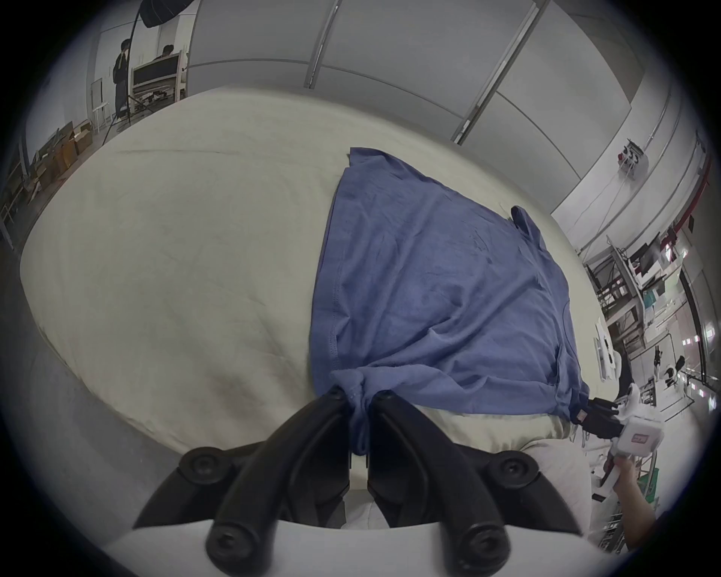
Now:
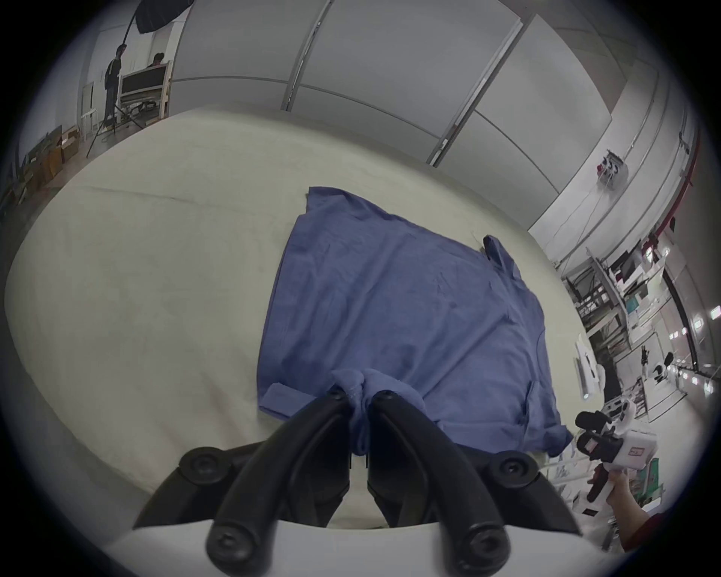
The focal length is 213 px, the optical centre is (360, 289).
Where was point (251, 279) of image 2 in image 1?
[305, 216]
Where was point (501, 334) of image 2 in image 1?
[531, 296]
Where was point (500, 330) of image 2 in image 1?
[530, 291]
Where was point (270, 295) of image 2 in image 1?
[324, 230]
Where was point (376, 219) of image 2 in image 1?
[414, 179]
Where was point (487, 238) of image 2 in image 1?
[514, 208]
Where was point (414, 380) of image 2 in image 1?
[462, 319]
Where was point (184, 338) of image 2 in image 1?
[235, 265]
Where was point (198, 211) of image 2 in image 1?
[245, 161]
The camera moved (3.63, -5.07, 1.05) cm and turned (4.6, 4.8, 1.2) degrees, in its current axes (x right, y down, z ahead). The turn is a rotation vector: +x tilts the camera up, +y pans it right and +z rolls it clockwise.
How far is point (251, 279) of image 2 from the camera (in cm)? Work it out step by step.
Same point in image 1: (305, 216)
Lens distortion: too large to triangulate
Depth by eye ≈ 21.0 cm
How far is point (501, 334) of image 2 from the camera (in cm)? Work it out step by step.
Same point in image 1: (531, 296)
Lens distortion: too large to triangulate
Depth by eye ≈ 31.9 cm
